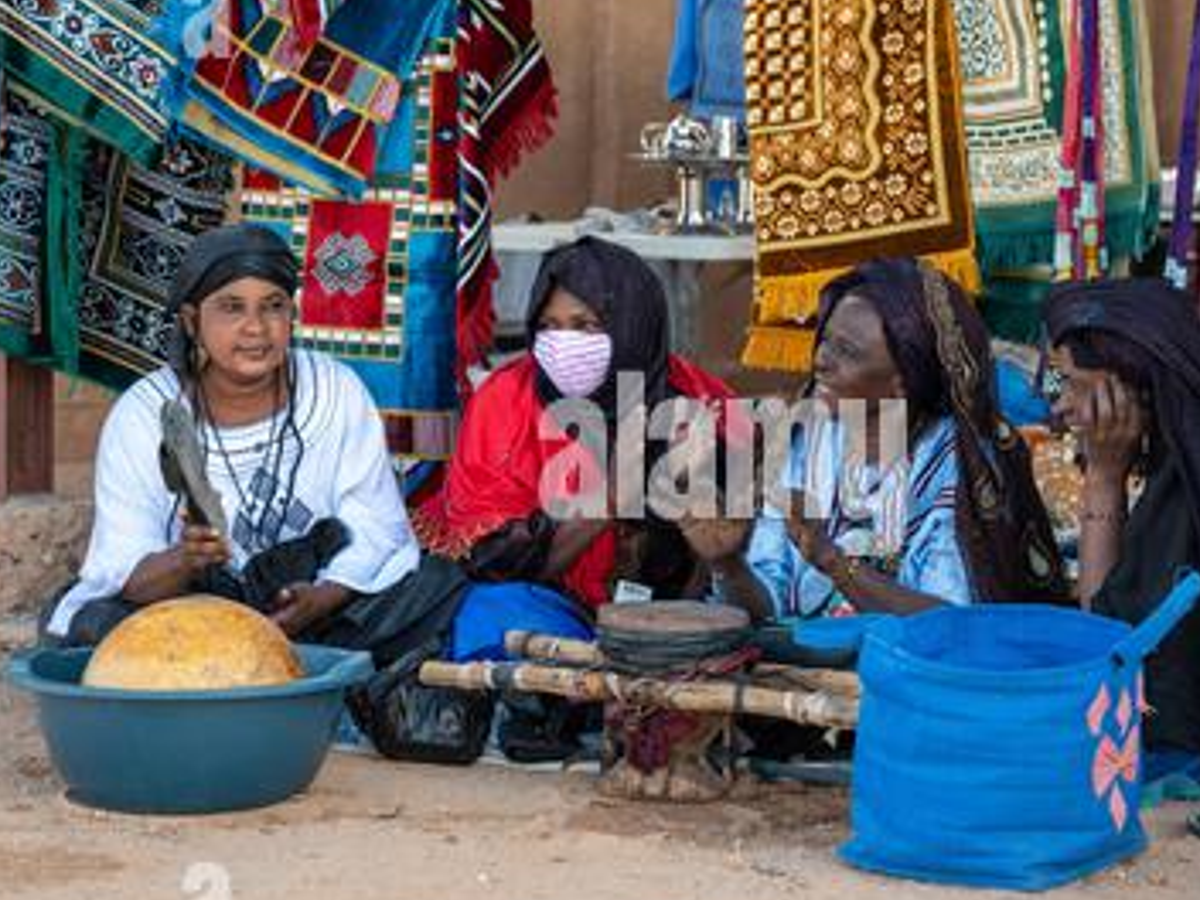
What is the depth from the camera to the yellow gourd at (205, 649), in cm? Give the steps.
Edges: (84, 668), (301, 668)
True span across the line of sight ~ 38.0 cm
Span in pixels = 301 - 84 = 217 px
Focal length ~ 2750 px
Depth = focal length * true span / span in pixels = 2750 * 38.0 / 217 = 481.6 cm
